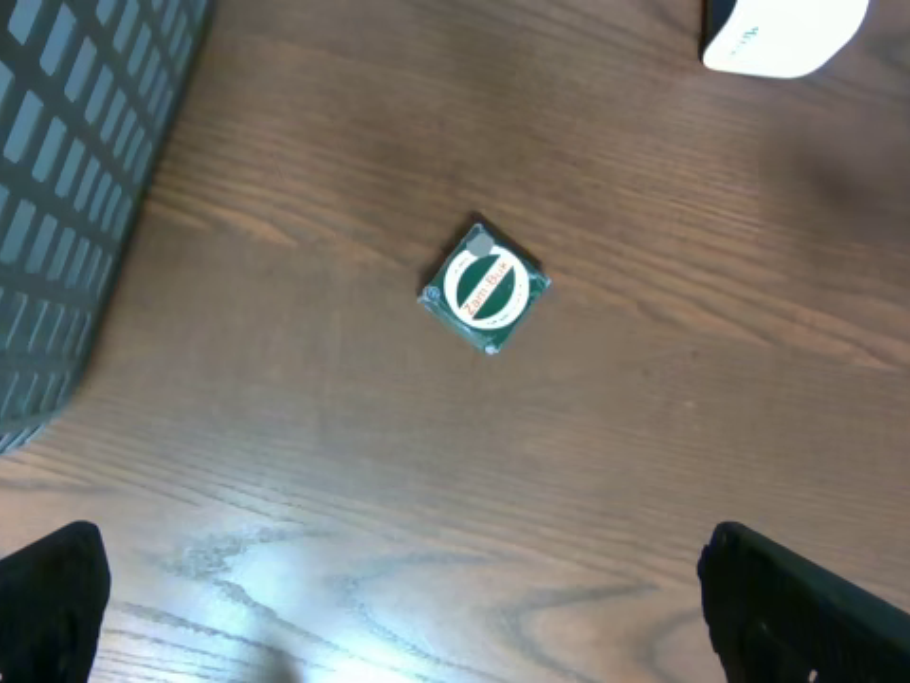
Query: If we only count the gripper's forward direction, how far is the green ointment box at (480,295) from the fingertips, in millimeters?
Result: 305
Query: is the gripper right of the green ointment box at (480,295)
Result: No.
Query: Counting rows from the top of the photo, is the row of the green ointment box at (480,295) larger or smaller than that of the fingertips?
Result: Smaller.
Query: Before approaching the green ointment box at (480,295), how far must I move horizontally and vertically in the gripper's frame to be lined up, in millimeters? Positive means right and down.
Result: 54, 78
